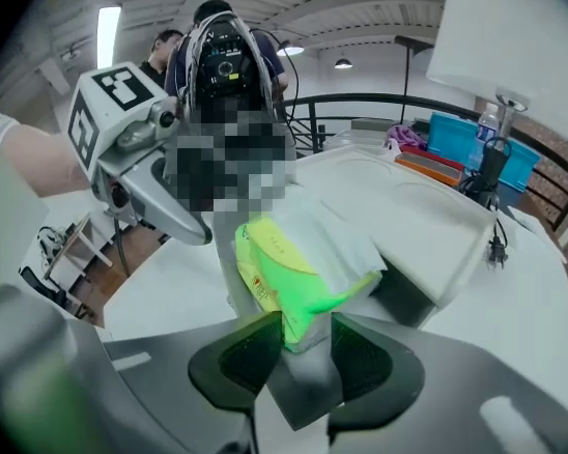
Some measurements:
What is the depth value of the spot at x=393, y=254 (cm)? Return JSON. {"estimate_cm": 9.6}
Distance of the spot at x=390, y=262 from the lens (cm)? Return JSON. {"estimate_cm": 9.6}
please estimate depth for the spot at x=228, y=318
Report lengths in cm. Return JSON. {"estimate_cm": 16.0}
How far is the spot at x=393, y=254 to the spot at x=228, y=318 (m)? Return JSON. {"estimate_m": 0.180}
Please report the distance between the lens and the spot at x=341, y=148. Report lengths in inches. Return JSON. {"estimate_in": 9.9}
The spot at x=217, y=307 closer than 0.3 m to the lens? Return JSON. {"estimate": true}
